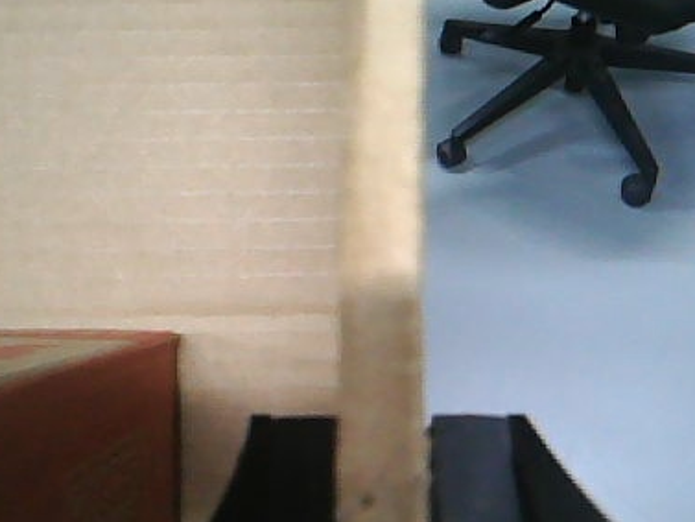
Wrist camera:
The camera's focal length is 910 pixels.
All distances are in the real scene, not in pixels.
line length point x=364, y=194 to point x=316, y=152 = 17.9 cm
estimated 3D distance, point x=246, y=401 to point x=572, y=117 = 112.0 cm
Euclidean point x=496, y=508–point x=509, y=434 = 1.3 cm
